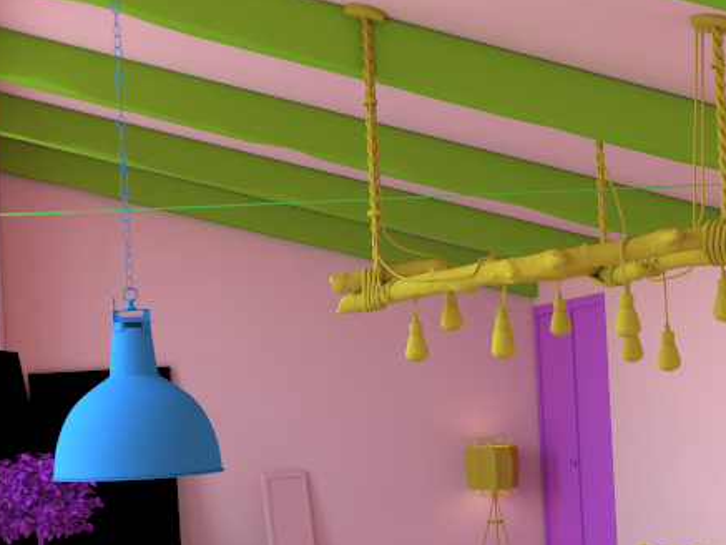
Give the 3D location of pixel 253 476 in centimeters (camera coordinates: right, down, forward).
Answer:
(-91, 170, 1218)

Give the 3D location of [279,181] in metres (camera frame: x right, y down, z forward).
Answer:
(-0.59, -0.64, 10.54)

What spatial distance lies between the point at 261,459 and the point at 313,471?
1.47 ft

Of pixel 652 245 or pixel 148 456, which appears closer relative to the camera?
pixel 148 456

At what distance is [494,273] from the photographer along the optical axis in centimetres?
613

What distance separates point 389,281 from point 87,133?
4267 millimetres

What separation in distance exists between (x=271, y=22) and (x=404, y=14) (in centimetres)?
60

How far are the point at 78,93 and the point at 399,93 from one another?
1.87 meters

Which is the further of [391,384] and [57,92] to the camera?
[391,384]

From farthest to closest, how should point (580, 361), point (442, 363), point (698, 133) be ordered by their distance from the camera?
point (442, 363)
point (580, 361)
point (698, 133)

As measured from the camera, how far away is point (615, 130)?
6.99 metres

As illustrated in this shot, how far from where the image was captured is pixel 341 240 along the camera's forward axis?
12371 millimetres

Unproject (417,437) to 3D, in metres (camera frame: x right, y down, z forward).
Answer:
(0.47, 1.41, 12.49)

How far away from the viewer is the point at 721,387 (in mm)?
9251

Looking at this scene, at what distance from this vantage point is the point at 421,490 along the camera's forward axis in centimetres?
1245

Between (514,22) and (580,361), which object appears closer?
(514,22)

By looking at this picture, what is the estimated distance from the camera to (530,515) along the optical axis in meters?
12.6

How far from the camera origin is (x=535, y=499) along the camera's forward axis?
12660 millimetres

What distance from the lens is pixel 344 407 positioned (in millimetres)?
12384

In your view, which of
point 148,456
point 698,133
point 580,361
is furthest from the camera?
point 580,361

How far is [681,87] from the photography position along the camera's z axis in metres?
6.94

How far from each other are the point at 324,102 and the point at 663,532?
3.94m

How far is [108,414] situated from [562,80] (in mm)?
3402
